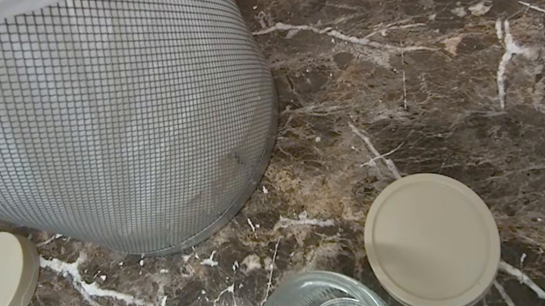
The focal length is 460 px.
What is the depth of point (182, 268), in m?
0.37
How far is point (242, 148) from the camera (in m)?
0.33
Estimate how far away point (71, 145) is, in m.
0.23
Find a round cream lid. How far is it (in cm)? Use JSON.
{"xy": [430, 228], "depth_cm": 29.0}
